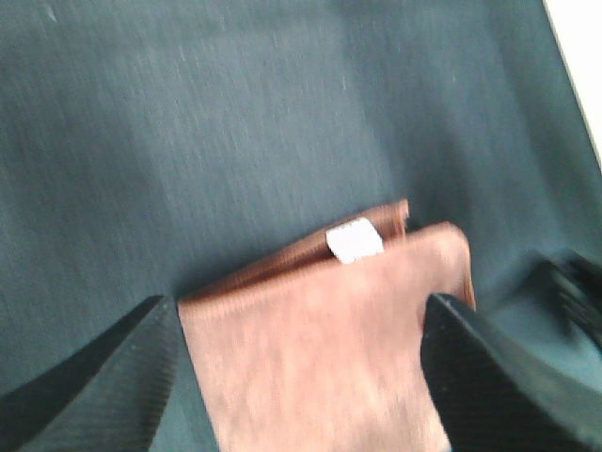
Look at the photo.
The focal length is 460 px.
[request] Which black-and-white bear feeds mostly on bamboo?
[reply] The giant panda
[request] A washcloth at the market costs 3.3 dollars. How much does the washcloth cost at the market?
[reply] 3.3 dollars
[request] From this vantage point, how far off is the small white tag at (355, 240)? Reply in plain English.
[reply] About 287 millimeters.
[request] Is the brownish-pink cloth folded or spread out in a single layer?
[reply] The brownish-pink cloth is folded.
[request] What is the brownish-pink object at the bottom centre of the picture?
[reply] It is a piece of cloth, like a small towel.
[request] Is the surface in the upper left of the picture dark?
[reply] Yes, the surface there is dark.
